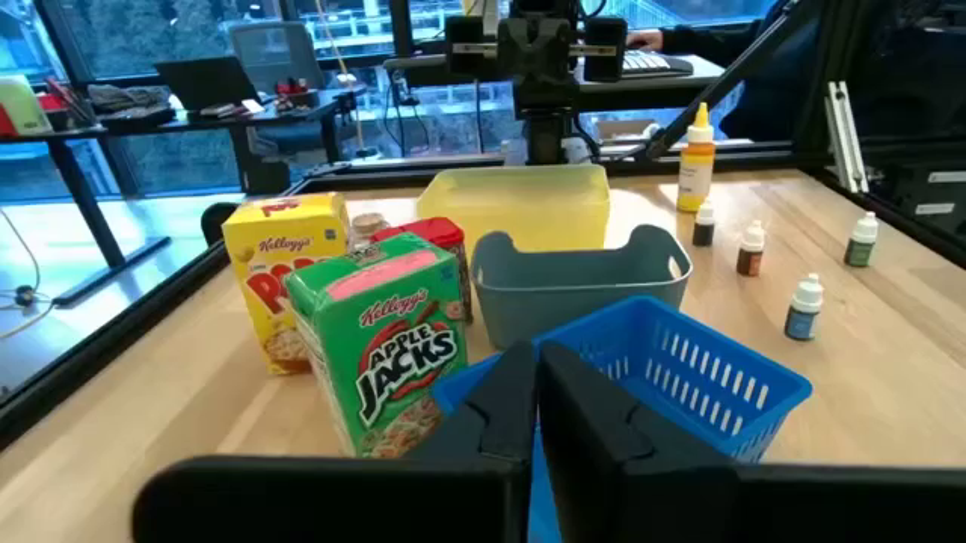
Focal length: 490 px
Would the blue basket at (702, 379) sit on the left once the photo is rotated through 180 degrees?
Answer: yes
Is a small rightward camera yaw a good way to centre the blue basket at (702, 379)?
Answer: yes
